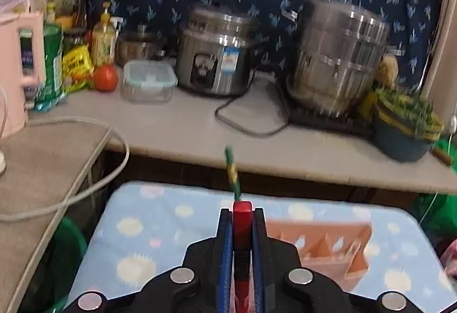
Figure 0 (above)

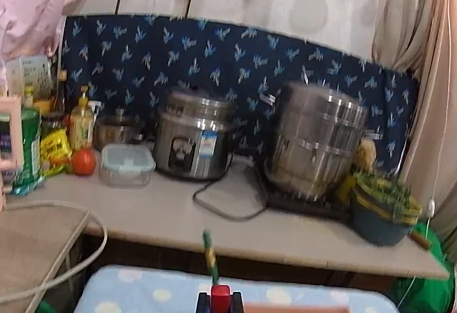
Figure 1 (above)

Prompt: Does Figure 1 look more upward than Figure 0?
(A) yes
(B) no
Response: A

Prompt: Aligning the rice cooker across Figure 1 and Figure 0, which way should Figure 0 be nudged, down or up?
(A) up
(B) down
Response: B

